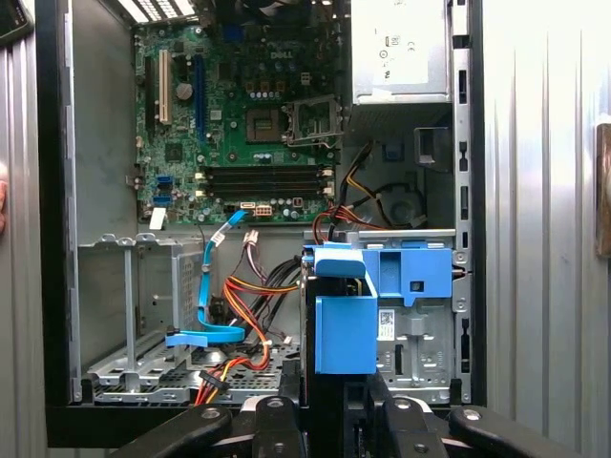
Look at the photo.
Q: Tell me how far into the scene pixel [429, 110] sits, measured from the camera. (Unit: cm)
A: 32.7 cm
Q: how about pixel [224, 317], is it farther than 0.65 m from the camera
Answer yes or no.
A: no
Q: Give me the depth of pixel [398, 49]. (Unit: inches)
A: 12.1 in
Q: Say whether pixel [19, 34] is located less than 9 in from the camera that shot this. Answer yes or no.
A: no
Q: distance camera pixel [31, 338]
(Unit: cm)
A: 49.0 cm
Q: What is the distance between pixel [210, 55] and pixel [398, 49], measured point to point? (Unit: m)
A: 0.251 m
